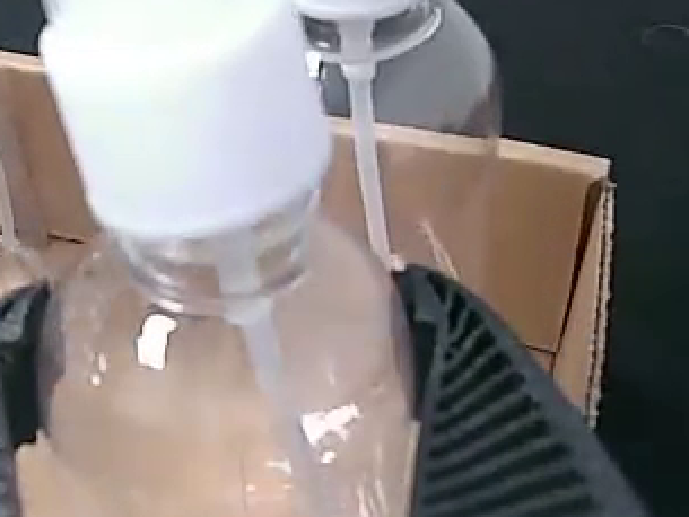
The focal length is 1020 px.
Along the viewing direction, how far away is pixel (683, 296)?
Approx. 22.8 cm

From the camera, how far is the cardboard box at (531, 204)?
Approx. 18.3 cm

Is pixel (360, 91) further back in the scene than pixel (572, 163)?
No

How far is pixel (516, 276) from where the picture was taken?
Approx. 19.5 cm

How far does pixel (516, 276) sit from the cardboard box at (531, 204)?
Approx. 1.8 cm

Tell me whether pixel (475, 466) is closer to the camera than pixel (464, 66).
Yes

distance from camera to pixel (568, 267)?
Approx. 19.1 cm

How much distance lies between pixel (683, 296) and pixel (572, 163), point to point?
Approx. 6.5 cm

